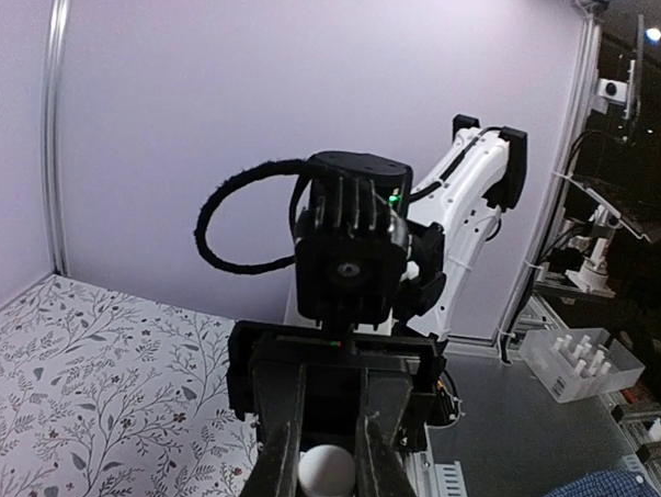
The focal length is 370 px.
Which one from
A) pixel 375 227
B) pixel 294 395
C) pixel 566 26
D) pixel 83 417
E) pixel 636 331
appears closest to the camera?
pixel 375 227

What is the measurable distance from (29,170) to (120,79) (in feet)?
0.92

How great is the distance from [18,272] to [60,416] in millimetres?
412

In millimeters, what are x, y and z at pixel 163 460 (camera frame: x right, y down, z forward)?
(-204, 260, 378)

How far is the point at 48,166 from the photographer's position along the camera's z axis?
2.108 ft

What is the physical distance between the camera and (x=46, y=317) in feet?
1.82

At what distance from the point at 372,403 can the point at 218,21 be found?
652mm

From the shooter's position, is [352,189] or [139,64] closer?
[352,189]

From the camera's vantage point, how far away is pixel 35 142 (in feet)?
1.97

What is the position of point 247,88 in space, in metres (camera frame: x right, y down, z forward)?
(-0.143, -0.277, 0.596)

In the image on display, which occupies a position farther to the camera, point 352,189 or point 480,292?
point 480,292

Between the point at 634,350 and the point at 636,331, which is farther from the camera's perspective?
the point at 636,331

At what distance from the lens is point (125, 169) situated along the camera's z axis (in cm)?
65.9

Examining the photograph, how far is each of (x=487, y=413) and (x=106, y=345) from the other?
64.9 centimetres

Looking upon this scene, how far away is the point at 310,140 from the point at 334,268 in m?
0.54

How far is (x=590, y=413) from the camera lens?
1.802 ft

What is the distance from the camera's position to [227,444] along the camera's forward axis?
42.6 centimetres

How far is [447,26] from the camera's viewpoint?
53.6cm

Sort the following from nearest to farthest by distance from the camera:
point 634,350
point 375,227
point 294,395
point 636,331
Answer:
point 375,227, point 294,395, point 634,350, point 636,331

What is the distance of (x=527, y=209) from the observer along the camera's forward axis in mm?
639

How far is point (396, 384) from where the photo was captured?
0.15 m

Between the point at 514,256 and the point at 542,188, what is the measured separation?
0.14m

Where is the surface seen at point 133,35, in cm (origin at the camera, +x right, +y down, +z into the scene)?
(-37.2, -40.3, 56.2)
